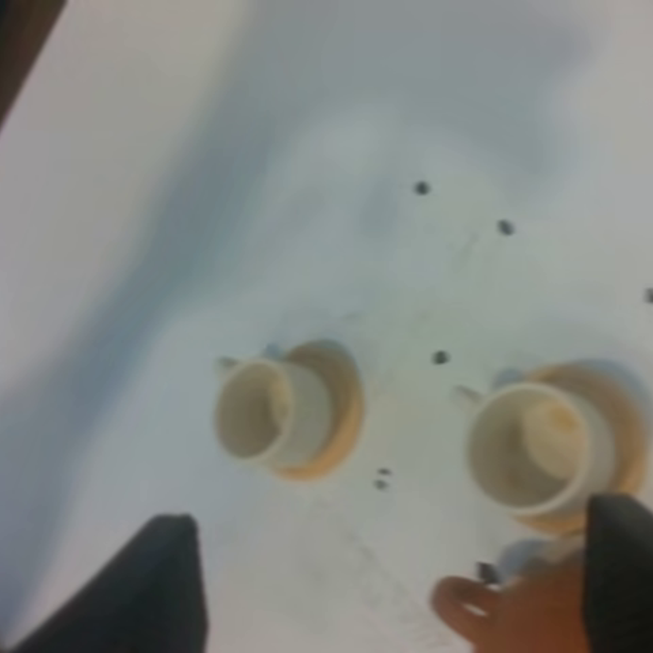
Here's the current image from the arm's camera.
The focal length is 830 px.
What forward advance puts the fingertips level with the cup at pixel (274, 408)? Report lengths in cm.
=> 30.5cm in the pointing direction.
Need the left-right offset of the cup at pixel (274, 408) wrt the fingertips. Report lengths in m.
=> For the cup at pixel (274, 408): 0.038m left.
